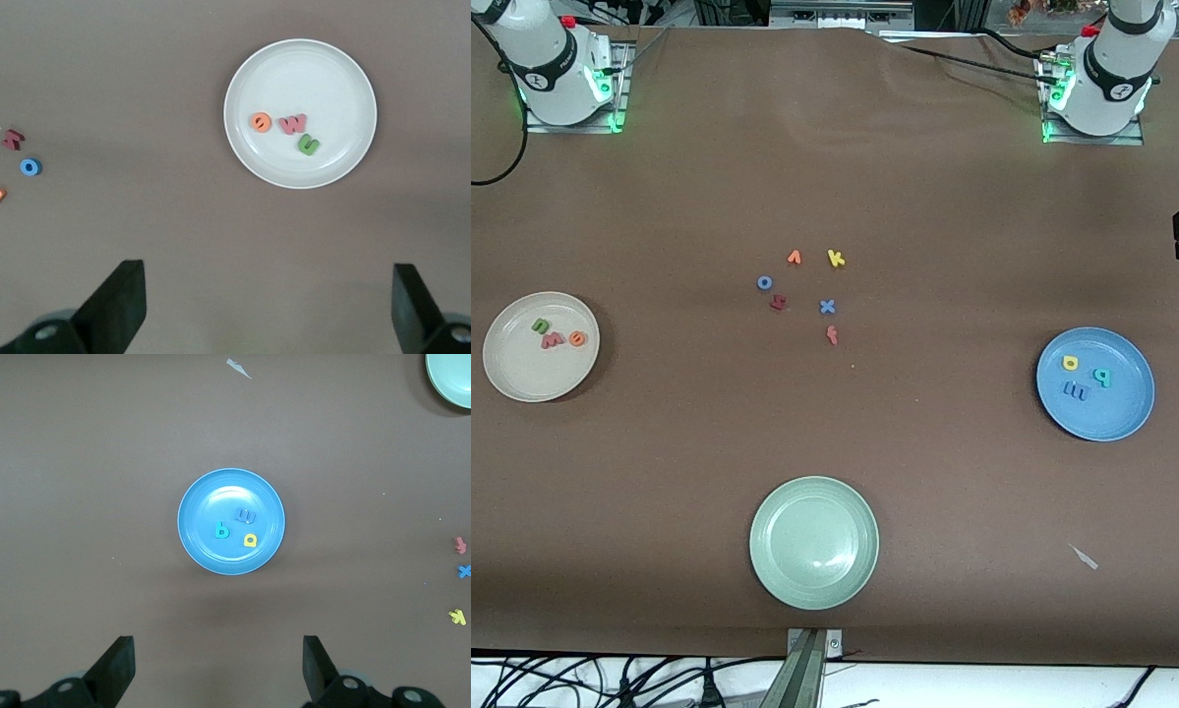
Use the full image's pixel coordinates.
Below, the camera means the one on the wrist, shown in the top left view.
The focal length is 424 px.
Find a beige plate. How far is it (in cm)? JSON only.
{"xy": [320, 79], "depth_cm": 55.5}
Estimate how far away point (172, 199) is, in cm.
60.3
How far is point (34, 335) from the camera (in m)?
0.103
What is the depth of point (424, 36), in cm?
54.5
